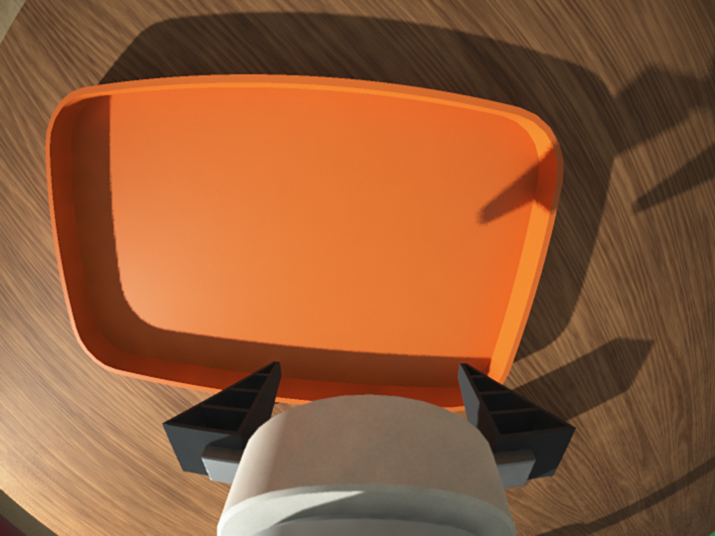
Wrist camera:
**Question:** I need to know if the tray at column 300, row 231 is closer than 12 centimetres to the camera. (yes/no)
**Answer:** No

**Question:** depth of the point at column 583, row 146
**Answer:** The distance from the camera to the point at column 583, row 146 comes out to 15.9 centimetres.

**Question:** Along the viewing direction, how far away is the point at column 80, row 245?
**Answer:** From where the picture was taken, the point at column 80, row 245 is about 17.2 centimetres away.

**Question:** How far from the camera would you say the point at column 518, row 12 is?
**Answer:** The point at column 518, row 12 appears at a camera distance of 13.5 centimetres.

